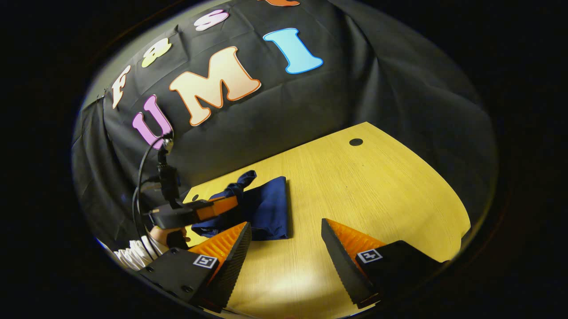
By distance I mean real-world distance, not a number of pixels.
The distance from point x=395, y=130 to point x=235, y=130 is 85 cm.
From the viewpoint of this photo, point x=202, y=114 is 53 cm away.
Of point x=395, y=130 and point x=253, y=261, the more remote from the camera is point x=395, y=130.
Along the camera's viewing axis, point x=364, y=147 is 49 cm out.
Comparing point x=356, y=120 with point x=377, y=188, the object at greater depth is point x=356, y=120.
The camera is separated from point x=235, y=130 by 59 cm.
